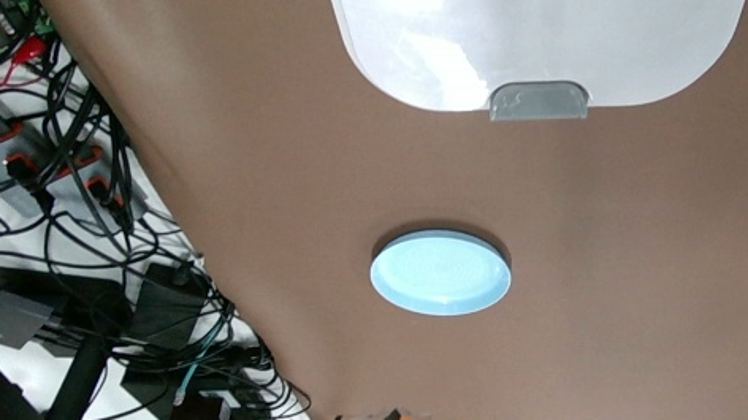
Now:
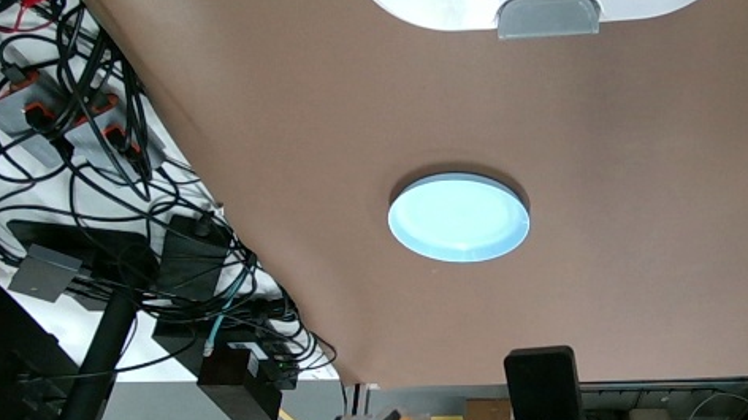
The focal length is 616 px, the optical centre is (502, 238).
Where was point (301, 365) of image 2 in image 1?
[274, 413]
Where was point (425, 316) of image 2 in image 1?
[403, 366]
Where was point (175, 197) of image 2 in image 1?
[154, 246]
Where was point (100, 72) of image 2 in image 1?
[87, 126]
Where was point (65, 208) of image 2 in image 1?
[39, 255]
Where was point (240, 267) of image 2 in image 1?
[217, 316]
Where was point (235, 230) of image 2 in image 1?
[214, 280]
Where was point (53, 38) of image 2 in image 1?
[42, 93]
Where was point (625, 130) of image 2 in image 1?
[606, 193]
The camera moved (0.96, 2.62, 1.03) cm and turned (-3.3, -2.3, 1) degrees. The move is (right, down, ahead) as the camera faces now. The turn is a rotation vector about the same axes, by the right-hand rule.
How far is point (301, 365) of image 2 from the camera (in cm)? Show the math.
In image 1: (274, 413)
Lens distortion: small
With the camera's turn undone = (274, 413) rotated by (3.3, 2.3, -1) degrees = (307, 377)
Shift in y = 377 − 365 = 12 px
Pixels from centre = 377 − 238 = 139 px
Depth = (focal length × move down − pixels from centre × move ahead) ÷ shift = (616 × 2.62 − 139 × 1.03) ÷ 12 = (1613.92 − 143.17) ÷ 12 = 1470.75 ÷ 12 = 122.6 cm
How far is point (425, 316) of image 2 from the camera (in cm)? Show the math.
In image 1: (403, 366)
Lens distortion: small
With the camera's turn undone = (403, 366) rotated by (3.3, 2.3, -1) degrees = (431, 330)
Shift in y = 330 − 316 = 14 px
Pixels from centre = 330 − 238 = 92 px
Depth = (focal length × move down − pixels from centre × move ahead) ÷ shift = (616 × 2.62 − 92 × 1.03) ÷ 14 = (1613.92 − 94.76) ÷ 14 = 1519.16 ÷ 14 = 108.5 cm
